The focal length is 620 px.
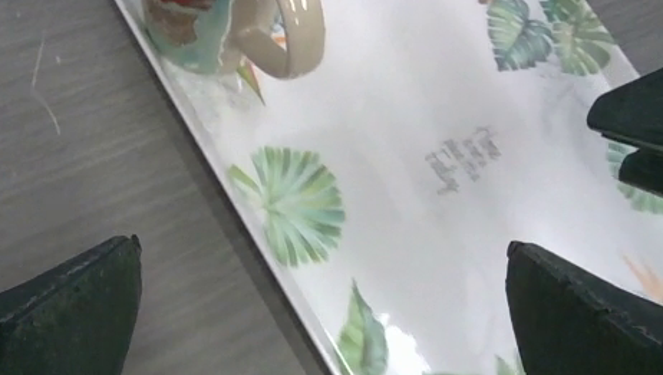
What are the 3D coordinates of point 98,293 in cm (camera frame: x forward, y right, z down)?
(12.4, -4.7, 2.1)

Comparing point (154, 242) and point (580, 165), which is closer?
point (154, 242)

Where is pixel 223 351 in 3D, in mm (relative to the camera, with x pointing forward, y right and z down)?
(319, -56, 84)

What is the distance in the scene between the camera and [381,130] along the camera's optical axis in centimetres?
38.1

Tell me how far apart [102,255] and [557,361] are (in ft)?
0.309

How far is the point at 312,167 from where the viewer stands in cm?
35.9

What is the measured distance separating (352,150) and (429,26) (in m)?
0.113

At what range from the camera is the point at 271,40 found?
0.947 feet

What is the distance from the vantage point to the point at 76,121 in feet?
1.099

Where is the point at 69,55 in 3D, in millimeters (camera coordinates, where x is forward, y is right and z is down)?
(345, -147, -74)

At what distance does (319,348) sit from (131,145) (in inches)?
5.86

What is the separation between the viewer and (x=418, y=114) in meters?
0.392

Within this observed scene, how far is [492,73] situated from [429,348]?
0.191 meters

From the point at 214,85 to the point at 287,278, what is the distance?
0.392ft

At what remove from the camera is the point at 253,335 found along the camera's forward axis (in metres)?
0.326

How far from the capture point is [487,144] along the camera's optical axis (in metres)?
0.400

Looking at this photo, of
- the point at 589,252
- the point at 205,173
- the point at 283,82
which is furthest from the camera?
the point at 589,252

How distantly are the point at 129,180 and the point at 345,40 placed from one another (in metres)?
0.160

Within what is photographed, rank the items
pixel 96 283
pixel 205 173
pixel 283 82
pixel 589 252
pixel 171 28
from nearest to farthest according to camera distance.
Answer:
1. pixel 96 283
2. pixel 171 28
3. pixel 205 173
4. pixel 283 82
5. pixel 589 252

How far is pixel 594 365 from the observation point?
101mm

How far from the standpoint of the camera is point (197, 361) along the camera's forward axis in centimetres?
31.3

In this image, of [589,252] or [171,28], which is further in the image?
[589,252]

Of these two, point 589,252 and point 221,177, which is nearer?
point 221,177
